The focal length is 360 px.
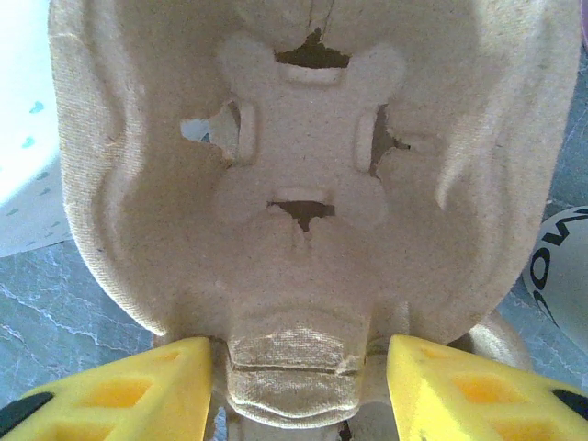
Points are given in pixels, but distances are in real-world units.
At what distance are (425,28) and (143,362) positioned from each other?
94 millimetres

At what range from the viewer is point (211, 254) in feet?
0.302

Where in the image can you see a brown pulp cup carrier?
(312, 184)

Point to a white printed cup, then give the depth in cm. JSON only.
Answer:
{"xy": [560, 266], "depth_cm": 14.9}

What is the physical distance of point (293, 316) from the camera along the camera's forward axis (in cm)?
7.9

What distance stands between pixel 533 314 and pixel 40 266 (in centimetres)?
29.4

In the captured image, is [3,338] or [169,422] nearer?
[169,422]

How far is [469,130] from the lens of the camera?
7.7cm

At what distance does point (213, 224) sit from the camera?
98 mm

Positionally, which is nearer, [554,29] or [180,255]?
[554,29]

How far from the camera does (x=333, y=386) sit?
0.082 meters

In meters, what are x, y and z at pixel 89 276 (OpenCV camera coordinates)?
(-0.131, 0.037, 0.224)

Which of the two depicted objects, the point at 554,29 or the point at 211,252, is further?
the point at 211,252

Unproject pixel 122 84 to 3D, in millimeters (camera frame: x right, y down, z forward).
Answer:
(-34, -26, 69)

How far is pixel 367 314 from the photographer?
3.24 inches

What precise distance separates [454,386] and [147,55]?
8.7 centimetres

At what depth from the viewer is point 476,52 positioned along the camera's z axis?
0.073m

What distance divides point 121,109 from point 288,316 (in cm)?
5.5

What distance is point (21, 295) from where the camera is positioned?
0.762ft
